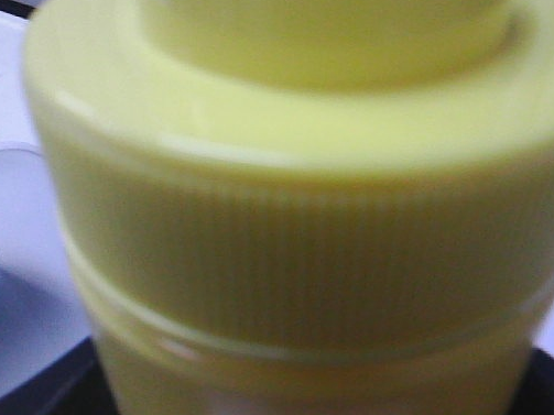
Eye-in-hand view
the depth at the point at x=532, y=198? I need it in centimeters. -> 9.1 cm
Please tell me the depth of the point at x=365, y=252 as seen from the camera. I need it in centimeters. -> 6.2 cm
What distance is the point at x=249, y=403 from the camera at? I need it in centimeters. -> 6.5 cm
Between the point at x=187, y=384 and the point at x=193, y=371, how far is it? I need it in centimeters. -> 0.2 cm
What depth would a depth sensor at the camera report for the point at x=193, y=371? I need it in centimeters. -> 6.7 cm
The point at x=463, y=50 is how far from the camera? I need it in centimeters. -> 6.2 cm
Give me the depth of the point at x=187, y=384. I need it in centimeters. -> 6.8 cm
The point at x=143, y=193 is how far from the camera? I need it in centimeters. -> 6.1 cm
